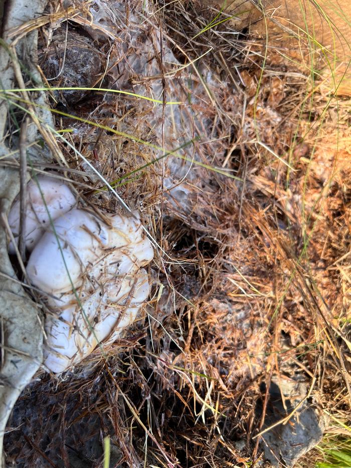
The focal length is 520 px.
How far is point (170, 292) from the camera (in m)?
0.320
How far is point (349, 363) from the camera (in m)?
0.350
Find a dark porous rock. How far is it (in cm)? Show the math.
Pixel: (293, 429)
Opposite edges: (287, 467), (293, 382)
Span in pixels = √((293 − 287)² + (467 − 382)²) = 85 px
True span ≈ 5.5 cm
Distance = focal length × true span / span in pixels = 520 × 5.5 / 85 = 33.6 cm
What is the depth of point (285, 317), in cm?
34.5
